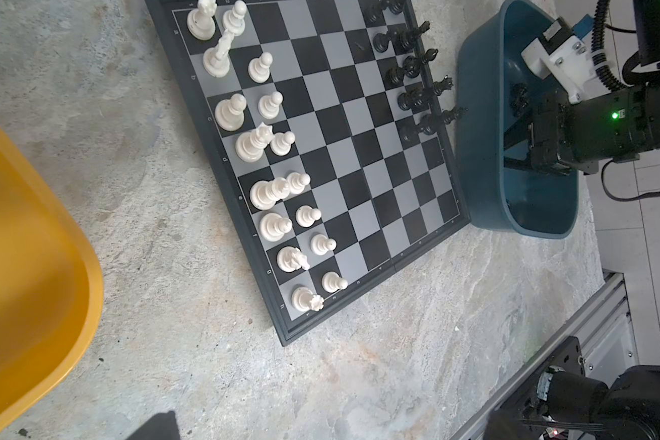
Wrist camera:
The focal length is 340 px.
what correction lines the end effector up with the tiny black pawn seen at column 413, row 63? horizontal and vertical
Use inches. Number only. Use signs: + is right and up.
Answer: 3.4, 3.2
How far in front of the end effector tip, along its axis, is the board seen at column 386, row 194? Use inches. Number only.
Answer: 9.5
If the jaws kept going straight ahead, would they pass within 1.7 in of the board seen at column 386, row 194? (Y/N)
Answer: N
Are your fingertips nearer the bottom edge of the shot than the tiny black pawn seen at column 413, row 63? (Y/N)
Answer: Y
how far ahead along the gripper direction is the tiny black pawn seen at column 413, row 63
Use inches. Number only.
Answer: 12.1
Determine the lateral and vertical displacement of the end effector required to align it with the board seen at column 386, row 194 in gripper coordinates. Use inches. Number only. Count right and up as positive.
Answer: 2.2, -0.9
